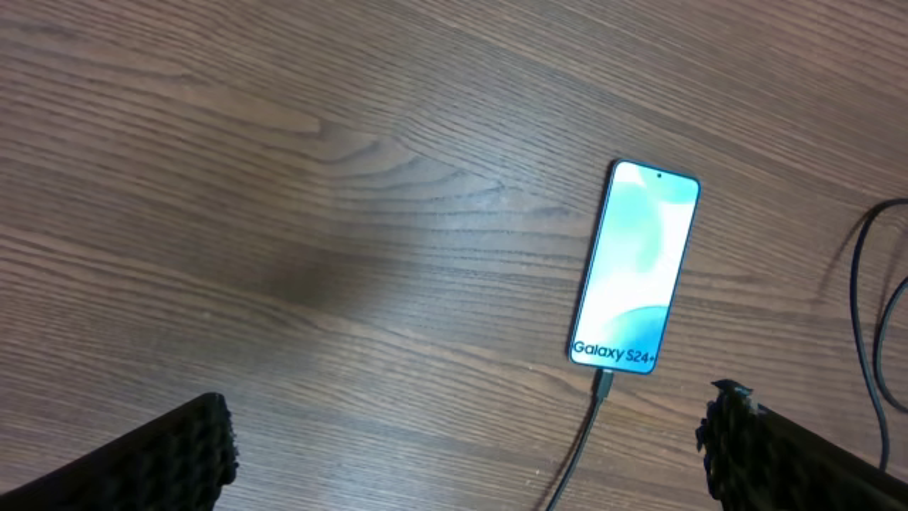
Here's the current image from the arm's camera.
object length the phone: 6.1 in
